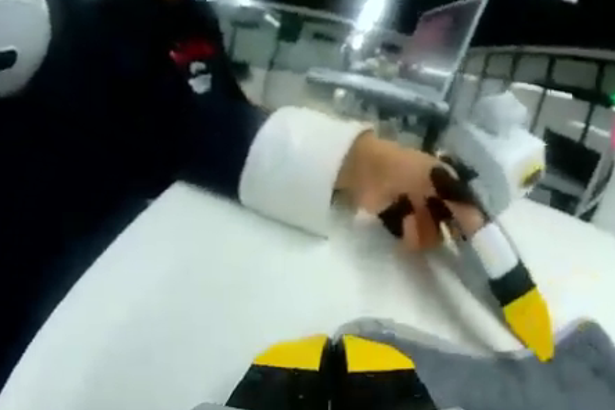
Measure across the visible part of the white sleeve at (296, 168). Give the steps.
True size ≈ 9.3 cm
Opposite edges: (276, 218), (320, 113)
Apparent size = sqrt((320 - 276)^2 + (218 - 113)^2) = 114 px
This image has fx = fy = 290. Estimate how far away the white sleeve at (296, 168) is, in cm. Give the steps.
Depth = focal length * true size / apparent size = 290 * 9.3 / 114 = 23.7 cm
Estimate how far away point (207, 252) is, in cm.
18.8
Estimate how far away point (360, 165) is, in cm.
24.9
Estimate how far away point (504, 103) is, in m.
0.188
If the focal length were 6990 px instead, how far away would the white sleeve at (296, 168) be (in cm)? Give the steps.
Depth = focal length * true size / apparent size = 6990 * 9.3 / 114 = 570.2 cm
